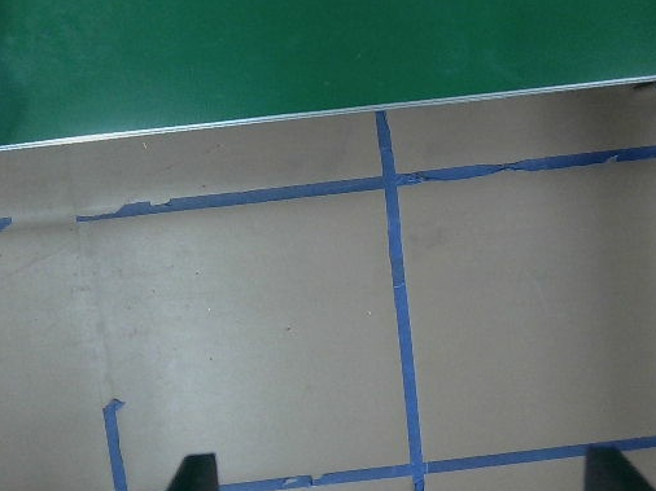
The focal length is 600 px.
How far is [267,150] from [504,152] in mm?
188

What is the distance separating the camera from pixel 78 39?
391 mm

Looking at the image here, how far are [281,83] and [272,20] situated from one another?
0.041 metres

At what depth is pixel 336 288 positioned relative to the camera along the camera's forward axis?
485 millimetres

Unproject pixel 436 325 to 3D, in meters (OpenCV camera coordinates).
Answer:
(0.088, 0.066, 0.486)

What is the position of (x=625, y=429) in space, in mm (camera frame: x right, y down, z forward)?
(249, 154, 491)

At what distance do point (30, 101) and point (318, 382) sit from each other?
0.961 ft

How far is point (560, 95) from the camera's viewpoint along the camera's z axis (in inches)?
18.33

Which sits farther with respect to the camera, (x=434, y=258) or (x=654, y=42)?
(x=434, y=258)

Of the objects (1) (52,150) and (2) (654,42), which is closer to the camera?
(2) (654,42)

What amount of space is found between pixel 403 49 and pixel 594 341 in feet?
0.933

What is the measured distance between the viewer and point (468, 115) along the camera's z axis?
469 mm

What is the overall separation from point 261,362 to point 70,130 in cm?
22.5

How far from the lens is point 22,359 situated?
1.631ft

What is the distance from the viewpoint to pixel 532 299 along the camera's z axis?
1.581 feet

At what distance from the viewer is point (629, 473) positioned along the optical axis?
0.413 ft

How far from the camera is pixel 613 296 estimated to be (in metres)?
0.480

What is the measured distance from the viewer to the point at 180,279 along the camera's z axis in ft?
1.599

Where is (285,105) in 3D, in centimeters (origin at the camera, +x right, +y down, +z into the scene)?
(-2.7, -9.1, 39.0)

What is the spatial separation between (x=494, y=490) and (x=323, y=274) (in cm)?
23.3
